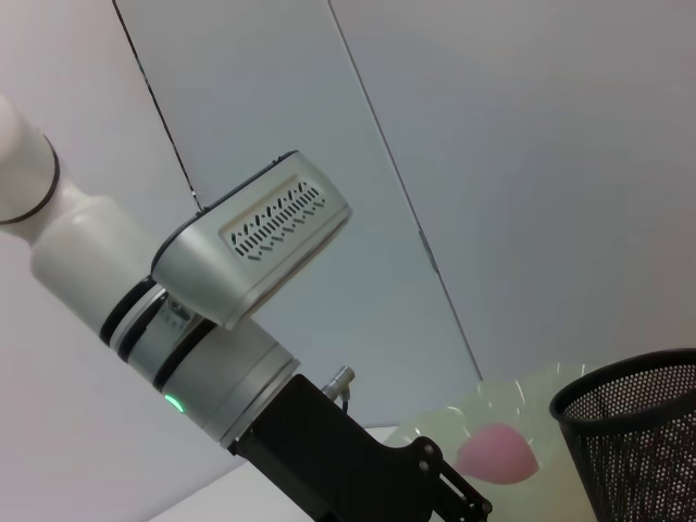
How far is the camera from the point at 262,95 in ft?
2.577

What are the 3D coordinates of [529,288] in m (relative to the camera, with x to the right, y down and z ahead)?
(0.159, 0.024, 0.605)

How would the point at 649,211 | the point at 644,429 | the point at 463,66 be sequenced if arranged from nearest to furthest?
the point at 644,429, the point at 649,211, the point at 463,66

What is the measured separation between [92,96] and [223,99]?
0.670 ft

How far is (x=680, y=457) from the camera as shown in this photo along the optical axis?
0.939 feet

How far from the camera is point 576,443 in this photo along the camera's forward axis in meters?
0.311

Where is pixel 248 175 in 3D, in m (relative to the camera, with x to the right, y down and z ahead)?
(-0.139, -0.114, 0.859)

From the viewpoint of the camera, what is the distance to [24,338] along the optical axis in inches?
31.62

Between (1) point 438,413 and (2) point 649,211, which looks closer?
(2) point 649,211

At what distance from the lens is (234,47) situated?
796 mm

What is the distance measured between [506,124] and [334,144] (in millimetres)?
219

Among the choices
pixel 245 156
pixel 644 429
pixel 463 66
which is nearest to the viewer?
pixel 644 429

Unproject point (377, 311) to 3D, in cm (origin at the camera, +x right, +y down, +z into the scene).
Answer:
(2.6, 5.7, 76.3)

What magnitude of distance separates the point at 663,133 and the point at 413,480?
0.315 meters

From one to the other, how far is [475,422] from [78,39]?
742mm

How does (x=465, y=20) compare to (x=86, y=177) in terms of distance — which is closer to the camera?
(x=465, y=20)

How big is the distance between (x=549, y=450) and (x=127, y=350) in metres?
0.354

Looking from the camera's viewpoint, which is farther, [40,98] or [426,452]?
[40,98]

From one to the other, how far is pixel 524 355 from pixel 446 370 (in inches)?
4.21

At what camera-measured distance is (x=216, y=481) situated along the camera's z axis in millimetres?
901

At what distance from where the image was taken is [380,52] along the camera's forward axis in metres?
0.638

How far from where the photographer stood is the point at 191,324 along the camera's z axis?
0.334m

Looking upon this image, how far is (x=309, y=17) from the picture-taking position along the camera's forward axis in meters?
0.691
